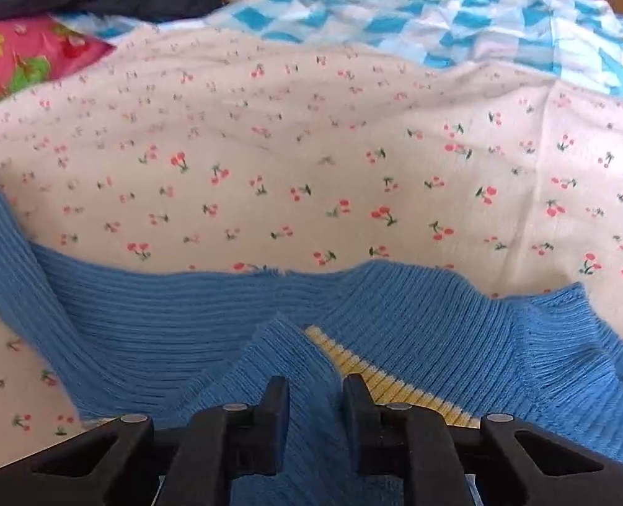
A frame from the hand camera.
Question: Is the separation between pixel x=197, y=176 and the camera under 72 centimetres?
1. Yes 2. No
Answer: 1. Yes

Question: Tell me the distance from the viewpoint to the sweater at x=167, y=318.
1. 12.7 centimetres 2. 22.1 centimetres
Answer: 2. 22.1 centimetres

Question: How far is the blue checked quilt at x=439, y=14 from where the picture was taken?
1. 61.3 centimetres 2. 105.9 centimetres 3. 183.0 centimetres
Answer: 1. 61.3 centimetres

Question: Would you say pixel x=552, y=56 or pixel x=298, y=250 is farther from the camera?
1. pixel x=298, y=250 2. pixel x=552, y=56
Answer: 2. pixel x=552, y=56

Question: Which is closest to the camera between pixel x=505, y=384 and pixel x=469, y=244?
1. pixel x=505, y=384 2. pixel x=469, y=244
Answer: 1. pixel x=505, y=384

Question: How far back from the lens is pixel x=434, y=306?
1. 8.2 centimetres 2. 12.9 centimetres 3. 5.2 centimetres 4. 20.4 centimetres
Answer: 4. 20.4 centimetres

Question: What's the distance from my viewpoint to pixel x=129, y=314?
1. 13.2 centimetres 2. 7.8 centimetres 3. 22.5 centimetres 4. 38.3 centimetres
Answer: 3. 22.5 centimetres

